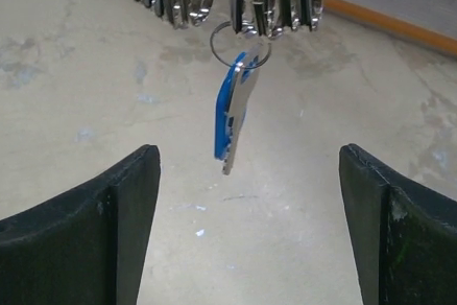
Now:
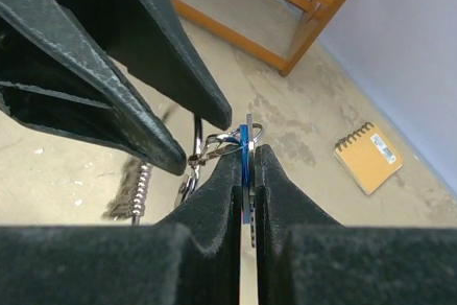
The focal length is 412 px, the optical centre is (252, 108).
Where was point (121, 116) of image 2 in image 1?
moved
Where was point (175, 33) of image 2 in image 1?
moved
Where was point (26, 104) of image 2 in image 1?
moved
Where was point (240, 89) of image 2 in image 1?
[407, 86]
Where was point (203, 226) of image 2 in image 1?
on the gripper
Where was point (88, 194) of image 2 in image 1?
[212, 223]
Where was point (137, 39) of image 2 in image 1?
moved
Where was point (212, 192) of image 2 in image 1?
on the gripper
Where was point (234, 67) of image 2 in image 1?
[396, 60]
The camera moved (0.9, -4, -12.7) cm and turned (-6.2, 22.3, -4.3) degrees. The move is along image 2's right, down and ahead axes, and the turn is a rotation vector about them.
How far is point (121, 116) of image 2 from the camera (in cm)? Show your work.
Match in image 1: it moved, so can't triangulate
Depth ≈ 14.8 cm
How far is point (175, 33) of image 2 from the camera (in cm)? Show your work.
Match in image 1: it moved, so can't triangulate
Depth ≈ 16.2 cm
